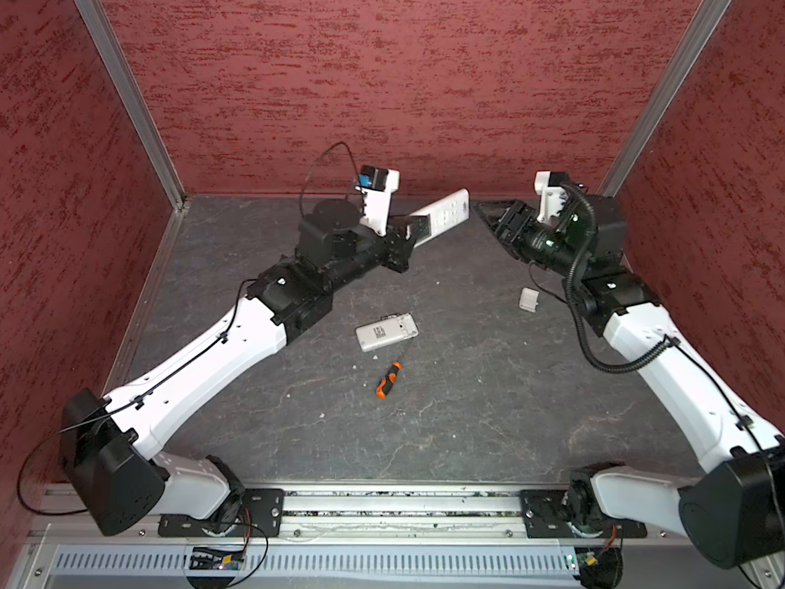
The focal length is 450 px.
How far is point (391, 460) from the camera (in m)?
0.810
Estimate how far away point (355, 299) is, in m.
1.029
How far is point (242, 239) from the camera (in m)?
1.151
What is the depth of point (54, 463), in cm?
78.9
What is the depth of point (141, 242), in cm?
109.3
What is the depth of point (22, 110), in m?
0.717
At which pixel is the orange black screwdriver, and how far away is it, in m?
(389, 379), 0.887 m
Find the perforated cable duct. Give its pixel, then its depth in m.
(171, 561), 0.714 m
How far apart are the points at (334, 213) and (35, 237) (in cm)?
56.2
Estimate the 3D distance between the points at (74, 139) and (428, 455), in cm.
88.9
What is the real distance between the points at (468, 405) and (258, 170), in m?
0.788
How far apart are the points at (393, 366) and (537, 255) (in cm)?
40.4
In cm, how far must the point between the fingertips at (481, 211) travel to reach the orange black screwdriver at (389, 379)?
38.3
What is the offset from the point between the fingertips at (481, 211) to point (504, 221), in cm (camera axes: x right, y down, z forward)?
1.4, 2.0, -8.6
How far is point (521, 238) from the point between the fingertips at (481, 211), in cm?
10.3
